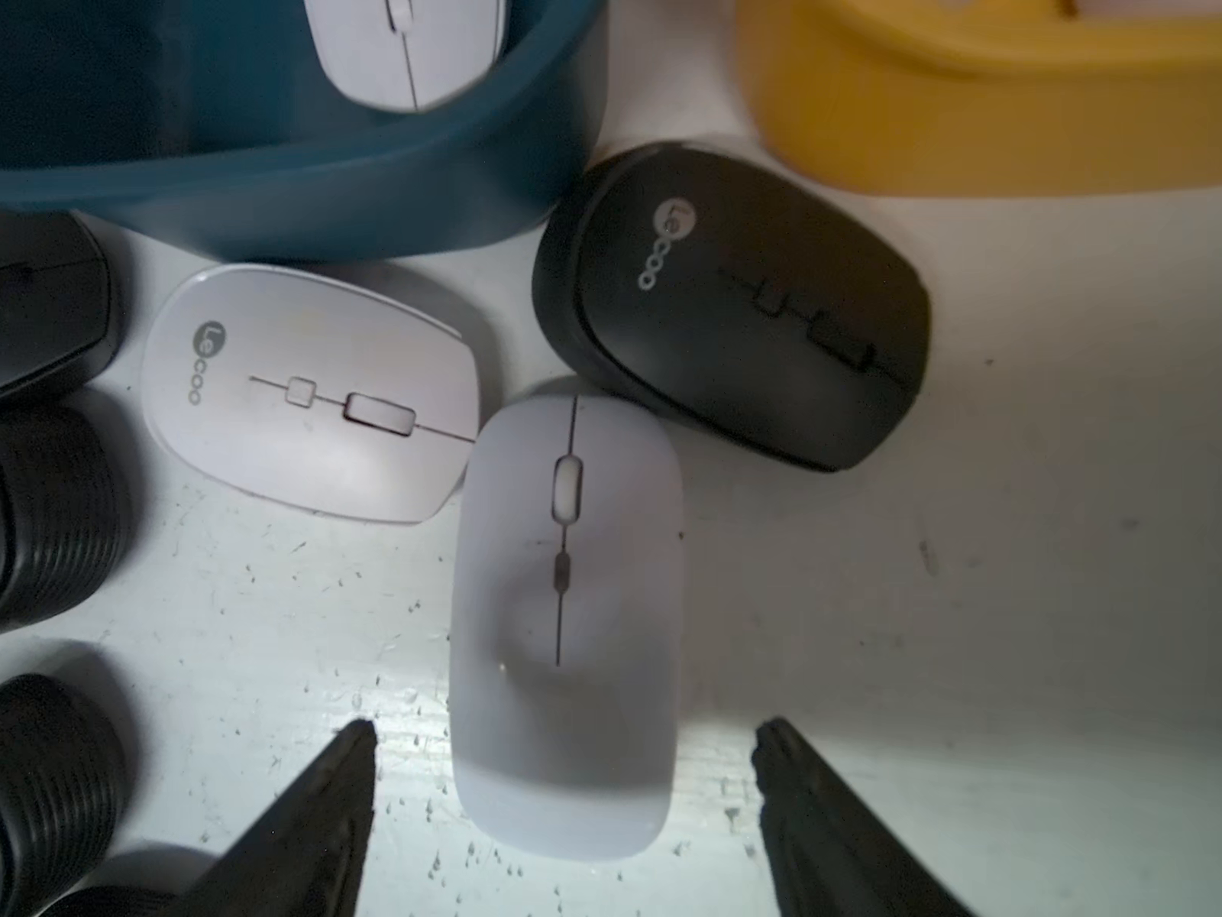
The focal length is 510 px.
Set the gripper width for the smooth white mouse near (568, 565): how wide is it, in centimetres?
5.5

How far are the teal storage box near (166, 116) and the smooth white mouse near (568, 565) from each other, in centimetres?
18.0

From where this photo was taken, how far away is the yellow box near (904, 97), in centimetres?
9.3

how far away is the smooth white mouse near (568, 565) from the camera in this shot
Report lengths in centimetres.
12.1

